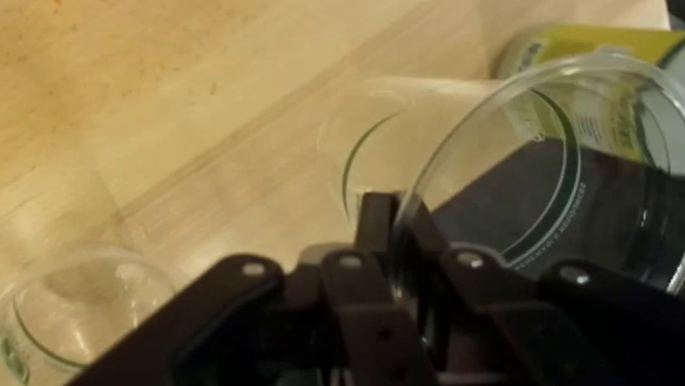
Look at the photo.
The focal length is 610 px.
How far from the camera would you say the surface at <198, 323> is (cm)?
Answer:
10.3 cm.
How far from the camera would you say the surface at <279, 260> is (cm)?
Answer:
37.0 cm.
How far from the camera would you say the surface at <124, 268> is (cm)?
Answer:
32.9 cm.
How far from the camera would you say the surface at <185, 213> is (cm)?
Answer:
33.5 cm.
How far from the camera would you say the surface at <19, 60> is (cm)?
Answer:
27.8 cm.
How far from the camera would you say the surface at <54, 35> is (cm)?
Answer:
28.1 cm.
